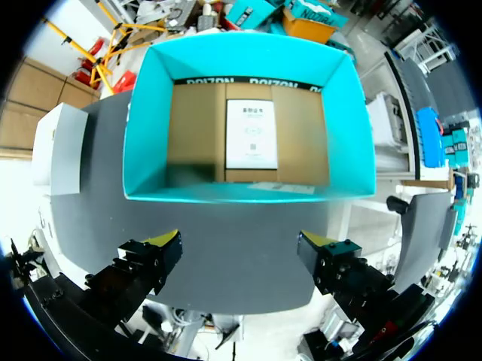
When the teal box located at (169, 62) is moved to the white card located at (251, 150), does it go right or left in the photo?
Right

To get the white card onto the teal box located at (169, 62), is the required image direction down or up?
Up

Fingers open to 20 centimetres. Is the white card narrow enough for them? Write 1 for yes and 0 for no.
1

